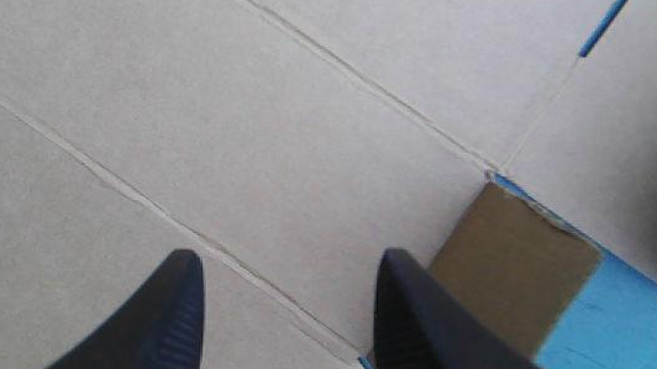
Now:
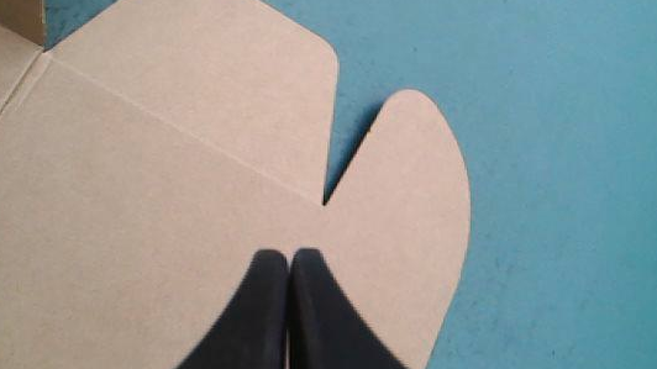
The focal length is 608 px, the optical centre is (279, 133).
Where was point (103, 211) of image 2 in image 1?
[377, 122]
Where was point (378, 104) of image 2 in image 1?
out of view
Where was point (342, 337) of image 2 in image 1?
on the gripper
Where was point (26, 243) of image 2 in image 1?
[289, 151]
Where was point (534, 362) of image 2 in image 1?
out of view
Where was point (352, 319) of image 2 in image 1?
on the gripper
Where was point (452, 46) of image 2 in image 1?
out of view
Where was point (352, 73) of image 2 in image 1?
out of view
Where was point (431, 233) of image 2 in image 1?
out of view
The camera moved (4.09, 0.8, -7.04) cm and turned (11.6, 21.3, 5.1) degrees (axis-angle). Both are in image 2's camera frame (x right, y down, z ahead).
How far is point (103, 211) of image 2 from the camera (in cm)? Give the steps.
Same point in image 1: (377, 122)
Lens distortion: small
Without the rotation = (377, 122) rotated by (-11.6, -21.3, -5.1) degrees = (152, 250)
Parallax in x = 152 − 103 = 49 px
Pixels from centre = 152 − 279 = -127 px
Depth = (focal length × move right − pixels from centre × move ahead) / parallax = (608 × 4.09 − (-127) × (-7.04)) / 49 = (2486.72 − 894.08) / 49 = 1592.64 / 49 = 32.5 cm
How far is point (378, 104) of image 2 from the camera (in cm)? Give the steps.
Same point in image 1: out of view, so can't triangulate
Estimated depth ≈ 40.0 cm
